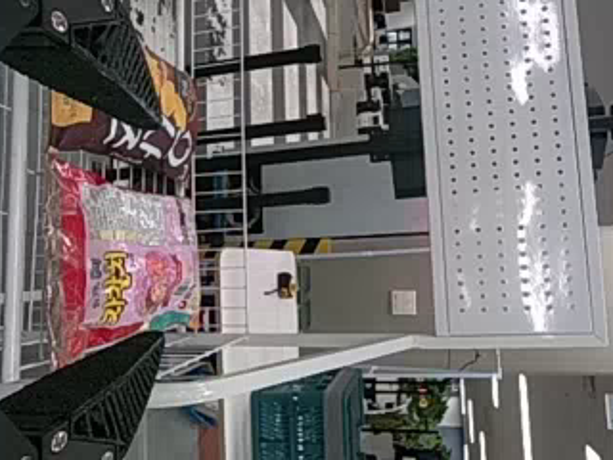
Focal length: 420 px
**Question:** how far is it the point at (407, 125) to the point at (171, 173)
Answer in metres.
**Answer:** Roughly 1.097m.

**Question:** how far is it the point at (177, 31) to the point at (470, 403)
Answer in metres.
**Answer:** Roughly 3.027m.

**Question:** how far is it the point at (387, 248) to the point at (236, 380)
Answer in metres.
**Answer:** Roughly 1.904m.

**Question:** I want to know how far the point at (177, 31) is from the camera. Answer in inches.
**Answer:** Roughly 24.5in.

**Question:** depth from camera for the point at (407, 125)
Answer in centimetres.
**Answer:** Roughly 144.5cm.

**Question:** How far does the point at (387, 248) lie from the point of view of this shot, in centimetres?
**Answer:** Roughly 216.7cm.

